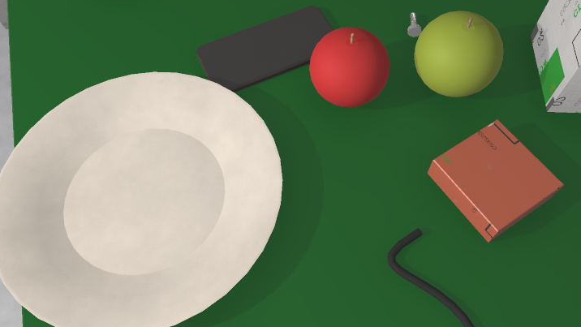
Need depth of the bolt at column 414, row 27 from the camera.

52.5 cm

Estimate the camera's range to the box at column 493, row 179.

42.4 cm

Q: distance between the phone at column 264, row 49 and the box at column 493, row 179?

26.1 cm

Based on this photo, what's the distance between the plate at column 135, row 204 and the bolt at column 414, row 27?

33.1 cm

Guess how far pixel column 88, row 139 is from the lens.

48.2 cm

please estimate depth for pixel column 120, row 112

49.2 cm

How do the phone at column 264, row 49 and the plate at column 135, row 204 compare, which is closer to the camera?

The plate

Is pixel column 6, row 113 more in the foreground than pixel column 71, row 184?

No

